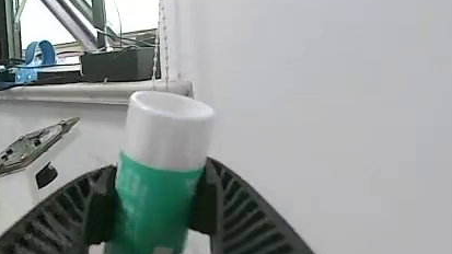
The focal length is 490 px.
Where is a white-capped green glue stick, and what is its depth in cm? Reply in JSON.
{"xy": [145, 220], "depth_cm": 11.8}
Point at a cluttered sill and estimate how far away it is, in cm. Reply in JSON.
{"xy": [81, 92], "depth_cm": 83.3}
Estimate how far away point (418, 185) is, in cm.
43.7
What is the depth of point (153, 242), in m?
0.120
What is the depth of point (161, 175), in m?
0.116
